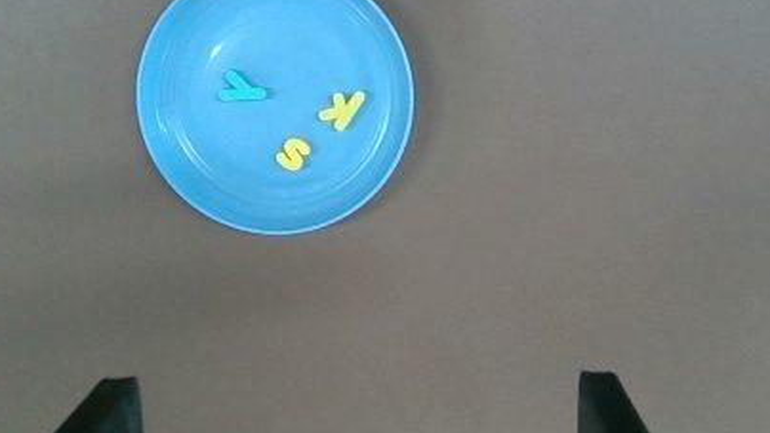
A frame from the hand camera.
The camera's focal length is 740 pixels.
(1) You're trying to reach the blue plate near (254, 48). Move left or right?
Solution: Left.
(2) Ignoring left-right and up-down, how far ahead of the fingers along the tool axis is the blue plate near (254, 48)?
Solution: About 15.2 inches.
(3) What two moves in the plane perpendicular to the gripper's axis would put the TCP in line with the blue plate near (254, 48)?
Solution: 4.1 inches to the left / 2.9 inches up.
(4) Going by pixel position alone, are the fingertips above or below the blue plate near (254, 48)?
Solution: Below.
